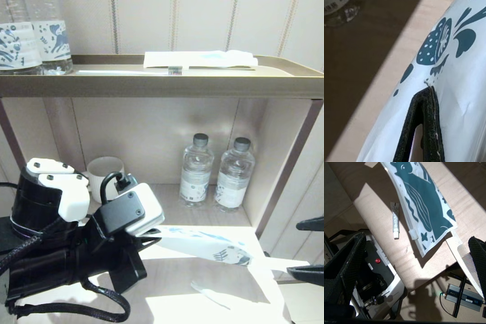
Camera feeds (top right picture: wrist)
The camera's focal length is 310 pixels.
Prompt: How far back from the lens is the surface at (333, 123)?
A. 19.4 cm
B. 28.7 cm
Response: B. 28.7 cm

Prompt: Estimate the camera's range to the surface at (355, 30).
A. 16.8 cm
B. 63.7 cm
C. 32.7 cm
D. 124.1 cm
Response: C. 32.7 cm

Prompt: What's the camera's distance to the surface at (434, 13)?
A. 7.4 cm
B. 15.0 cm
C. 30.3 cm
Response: C. 30.3 cm

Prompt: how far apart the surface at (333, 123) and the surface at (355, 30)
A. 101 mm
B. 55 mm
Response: A. 101 mm

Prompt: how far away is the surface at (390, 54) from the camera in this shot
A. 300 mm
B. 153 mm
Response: A. 300 mm

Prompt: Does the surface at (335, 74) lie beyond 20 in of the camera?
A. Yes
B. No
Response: B. No

